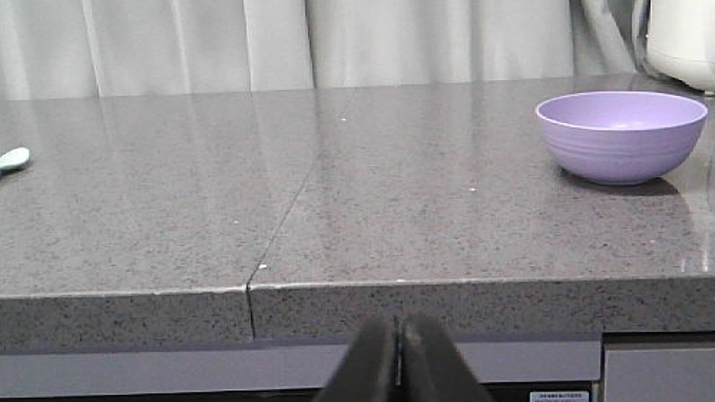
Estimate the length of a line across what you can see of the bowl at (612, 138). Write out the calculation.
True size ≈ 11.5 cm
Edges: (545, 138), (698, 138)
Size in pixels = 698 - 545 = 153 px
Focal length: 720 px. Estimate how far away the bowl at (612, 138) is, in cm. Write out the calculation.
Distance = focal length × true size / size in pixels = 720 × 11.5 / 153 = 54.1 cm
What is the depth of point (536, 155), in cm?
68.6
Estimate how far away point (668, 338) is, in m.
0.473
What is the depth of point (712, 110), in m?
0.808
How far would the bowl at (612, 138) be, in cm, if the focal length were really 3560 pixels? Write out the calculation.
Distance = focal length × true size / size in pixels = 3560 × 11.5 / 153 = 267.6 cm
